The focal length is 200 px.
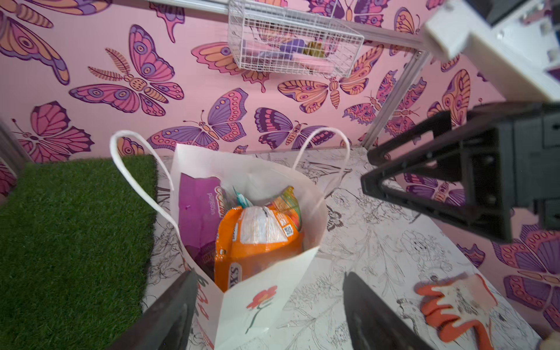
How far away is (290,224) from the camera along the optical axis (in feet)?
0.837

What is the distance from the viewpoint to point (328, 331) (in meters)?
0.390

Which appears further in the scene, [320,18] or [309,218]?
[320,18]

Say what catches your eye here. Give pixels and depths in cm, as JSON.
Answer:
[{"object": "orange packet", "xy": [260, 243], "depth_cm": 22.7}, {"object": "purple packet", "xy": [196, 212], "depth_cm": 27.5}]

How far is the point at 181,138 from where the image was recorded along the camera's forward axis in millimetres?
629

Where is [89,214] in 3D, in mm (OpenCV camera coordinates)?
(-417, 94, 451)

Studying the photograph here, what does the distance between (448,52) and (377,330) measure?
168mm

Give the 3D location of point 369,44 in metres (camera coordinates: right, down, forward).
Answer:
(0.319, -0.382, 0.631)

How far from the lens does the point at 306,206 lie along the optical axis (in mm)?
289

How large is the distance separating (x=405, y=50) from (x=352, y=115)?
0.260 m

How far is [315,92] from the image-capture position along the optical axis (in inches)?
26.55

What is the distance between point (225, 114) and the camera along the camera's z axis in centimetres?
62.3

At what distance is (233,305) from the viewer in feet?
0.641

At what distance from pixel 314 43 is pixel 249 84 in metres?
0.213

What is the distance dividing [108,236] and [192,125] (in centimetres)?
34.3

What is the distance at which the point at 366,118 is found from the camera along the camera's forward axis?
0.839 metres

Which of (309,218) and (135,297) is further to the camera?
(135,297)
